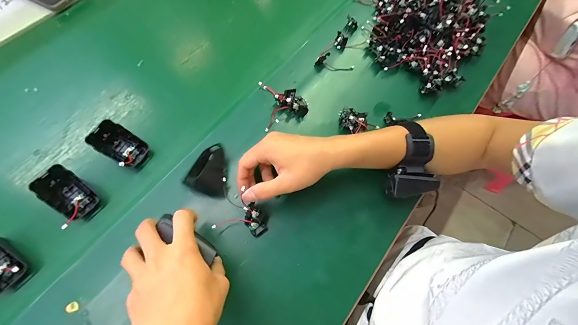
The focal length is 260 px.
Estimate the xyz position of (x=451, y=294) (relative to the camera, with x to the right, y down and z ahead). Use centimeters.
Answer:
(17.7, 14.4, 28.6)

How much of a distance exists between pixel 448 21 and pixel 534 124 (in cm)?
20.8

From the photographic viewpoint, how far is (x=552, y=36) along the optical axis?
0.775m

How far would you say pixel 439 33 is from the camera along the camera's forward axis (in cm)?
42.5

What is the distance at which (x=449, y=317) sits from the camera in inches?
11.18

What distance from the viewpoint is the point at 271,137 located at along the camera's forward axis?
312mm

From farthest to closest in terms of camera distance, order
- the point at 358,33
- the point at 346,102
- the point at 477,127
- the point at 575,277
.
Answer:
the point at 358,33, the point at 346,102, the point at 477,127, the point at 575,277

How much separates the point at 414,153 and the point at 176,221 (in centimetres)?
28.4

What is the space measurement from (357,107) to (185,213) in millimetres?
303

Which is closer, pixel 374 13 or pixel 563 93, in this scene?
pixel 374 13

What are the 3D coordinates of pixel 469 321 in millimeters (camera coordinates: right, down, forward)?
(185, 164, 269)

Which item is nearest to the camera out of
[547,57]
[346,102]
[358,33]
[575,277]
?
[575,277]

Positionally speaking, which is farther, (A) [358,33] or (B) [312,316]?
(A) [358,33]

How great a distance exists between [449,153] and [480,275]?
152 mm

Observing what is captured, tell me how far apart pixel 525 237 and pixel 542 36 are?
31.91 inches

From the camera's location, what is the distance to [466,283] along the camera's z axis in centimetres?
27.3

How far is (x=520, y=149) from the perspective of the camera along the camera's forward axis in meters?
0.277

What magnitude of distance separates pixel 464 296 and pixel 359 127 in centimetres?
23.6

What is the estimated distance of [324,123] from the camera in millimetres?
414

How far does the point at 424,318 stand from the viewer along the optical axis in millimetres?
327

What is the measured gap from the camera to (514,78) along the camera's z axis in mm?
667

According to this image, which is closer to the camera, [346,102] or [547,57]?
[346,102]

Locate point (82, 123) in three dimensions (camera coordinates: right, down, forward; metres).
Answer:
(-0.315, -0.060, 0.399)
